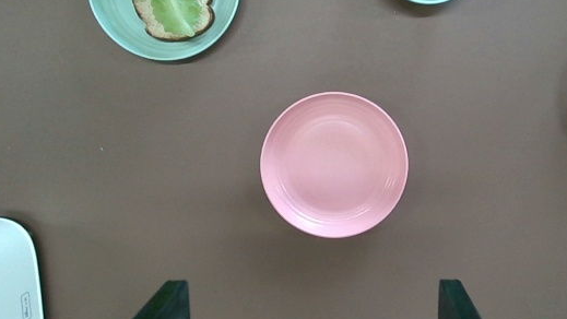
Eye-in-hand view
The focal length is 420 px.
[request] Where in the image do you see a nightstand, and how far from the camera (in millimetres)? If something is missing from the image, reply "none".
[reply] none
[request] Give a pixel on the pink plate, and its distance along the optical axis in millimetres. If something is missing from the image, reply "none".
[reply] (333, 165), 591 millimetres
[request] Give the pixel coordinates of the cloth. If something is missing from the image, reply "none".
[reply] none
